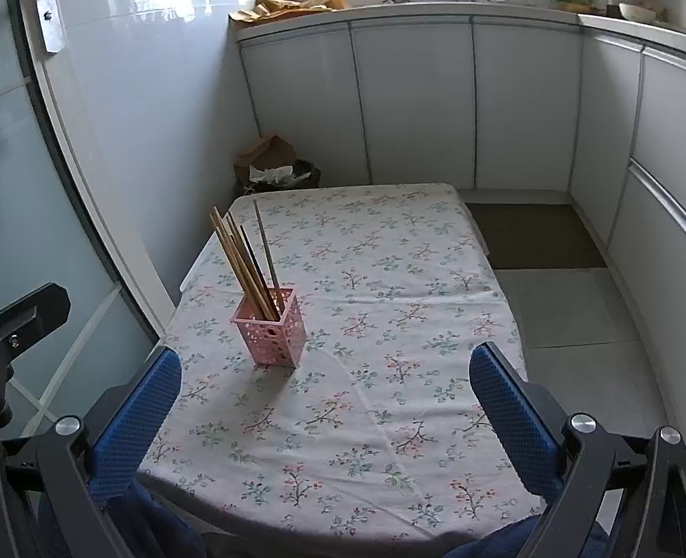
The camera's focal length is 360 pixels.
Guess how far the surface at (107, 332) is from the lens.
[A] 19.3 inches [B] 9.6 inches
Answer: [A] 19.3 inches
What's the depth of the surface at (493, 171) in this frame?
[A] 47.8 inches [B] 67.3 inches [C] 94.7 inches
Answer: [A] 47.8 inches
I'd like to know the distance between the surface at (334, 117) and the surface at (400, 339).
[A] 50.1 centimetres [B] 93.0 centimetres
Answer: [B] 93.0 centimetres
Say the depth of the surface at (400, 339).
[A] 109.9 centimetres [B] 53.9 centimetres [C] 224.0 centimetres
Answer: [B] 53.9 centimetres
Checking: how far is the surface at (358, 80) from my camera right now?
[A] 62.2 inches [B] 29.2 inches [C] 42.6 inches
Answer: [C] 42.6 inches
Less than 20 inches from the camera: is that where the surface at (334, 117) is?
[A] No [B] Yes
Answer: [A] No
